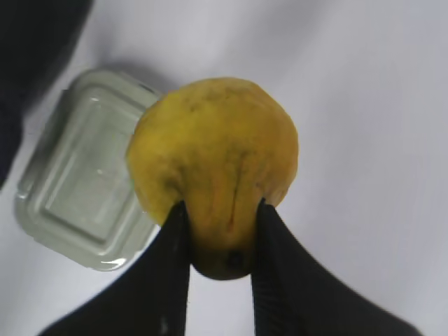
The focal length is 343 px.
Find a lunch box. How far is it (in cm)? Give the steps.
Location: (81, 200)
Opposite edges: (63, 254), (144, 83)
Apparent size = √((144 − 63)² + (254 − 83)²) = 189 px
Physical size ≈ 14.7 cm
Depth = focal length × physical size / apparent size = 343 × 14.7 / 189 = 26.7 cm
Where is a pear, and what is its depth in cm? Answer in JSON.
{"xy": [213, 172], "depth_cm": 11.0}
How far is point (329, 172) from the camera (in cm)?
32.6
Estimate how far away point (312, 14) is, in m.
0.315
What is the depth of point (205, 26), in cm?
31.4
